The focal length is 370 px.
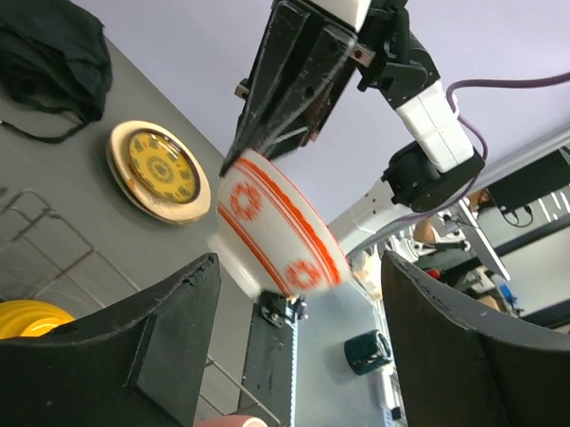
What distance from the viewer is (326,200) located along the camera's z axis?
1.03 metres

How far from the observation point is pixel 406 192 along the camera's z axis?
550mm

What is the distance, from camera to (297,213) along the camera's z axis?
0.20 metres

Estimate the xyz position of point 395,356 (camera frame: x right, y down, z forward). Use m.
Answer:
(0.037, 0.048, 0.121)

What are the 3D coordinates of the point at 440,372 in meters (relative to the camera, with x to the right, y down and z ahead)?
(0.035, 0.036, 0.081)

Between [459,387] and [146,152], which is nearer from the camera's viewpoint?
[459,387]

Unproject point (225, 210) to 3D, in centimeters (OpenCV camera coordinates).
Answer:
(-3.6, -0.2, 22.7)

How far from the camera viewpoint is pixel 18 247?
415 millimetres

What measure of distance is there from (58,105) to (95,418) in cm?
60.0

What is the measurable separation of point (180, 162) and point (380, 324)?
82.1 centimetres

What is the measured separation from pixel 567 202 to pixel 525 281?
3.219 ft

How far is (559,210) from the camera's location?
3976 millimetres

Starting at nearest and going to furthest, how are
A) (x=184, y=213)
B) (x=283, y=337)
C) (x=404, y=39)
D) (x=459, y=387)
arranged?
(x=459, y=387)
(x=404, y=39)
(x=184, y=213)
(x=283, y=337)

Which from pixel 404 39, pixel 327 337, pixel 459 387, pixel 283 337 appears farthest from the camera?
pixel 327 337

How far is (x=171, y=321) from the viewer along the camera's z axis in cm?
9.7

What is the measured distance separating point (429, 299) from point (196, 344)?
7.2 cm

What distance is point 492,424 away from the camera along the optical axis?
6.4 cm

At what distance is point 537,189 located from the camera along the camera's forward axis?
1003 mm

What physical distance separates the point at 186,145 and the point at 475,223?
89.5 centimetres

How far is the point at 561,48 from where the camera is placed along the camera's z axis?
74.9cm

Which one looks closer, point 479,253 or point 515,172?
point 515,172

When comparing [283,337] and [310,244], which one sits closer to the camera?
[310,244]

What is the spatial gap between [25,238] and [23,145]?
0.446 feet
